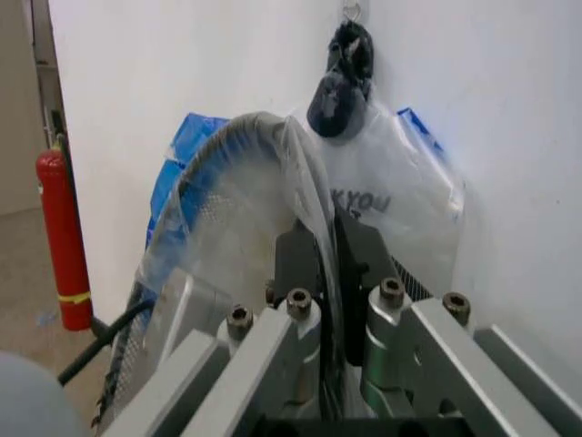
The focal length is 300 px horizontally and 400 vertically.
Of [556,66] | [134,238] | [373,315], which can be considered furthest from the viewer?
[134,238]

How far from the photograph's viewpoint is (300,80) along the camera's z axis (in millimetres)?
437

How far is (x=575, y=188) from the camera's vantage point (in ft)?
1.01

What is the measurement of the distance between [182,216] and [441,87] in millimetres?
315

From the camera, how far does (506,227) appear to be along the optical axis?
1.123 feet

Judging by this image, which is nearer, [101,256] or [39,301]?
[101,256]

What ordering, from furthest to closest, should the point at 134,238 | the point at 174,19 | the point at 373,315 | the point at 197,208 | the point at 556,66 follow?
the point at 134,238 → the point at 174,19 → the point at 556,66 → the point at 197,208 → the point at 373,315

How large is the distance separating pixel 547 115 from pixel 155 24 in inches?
24.37

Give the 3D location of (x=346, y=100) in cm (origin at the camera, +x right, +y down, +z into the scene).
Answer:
(7.4, -11.2, 37.3)

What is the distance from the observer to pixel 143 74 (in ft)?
1.97

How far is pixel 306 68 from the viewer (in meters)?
0.43

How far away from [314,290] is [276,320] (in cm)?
2.0

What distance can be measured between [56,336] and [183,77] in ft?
2.56

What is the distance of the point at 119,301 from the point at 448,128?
0.84m

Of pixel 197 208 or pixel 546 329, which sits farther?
pixel 546 329

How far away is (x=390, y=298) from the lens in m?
0.09

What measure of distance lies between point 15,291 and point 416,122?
139.8cm

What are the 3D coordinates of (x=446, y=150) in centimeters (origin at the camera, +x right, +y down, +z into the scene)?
(19.4, -6.2, 35.9)

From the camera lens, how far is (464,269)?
0.37m

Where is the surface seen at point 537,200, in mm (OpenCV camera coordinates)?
(278, -15, 324)

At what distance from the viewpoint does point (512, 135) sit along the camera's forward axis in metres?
0.33

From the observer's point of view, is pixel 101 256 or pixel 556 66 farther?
pixel 101 256

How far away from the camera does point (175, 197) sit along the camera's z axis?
0.723 ft
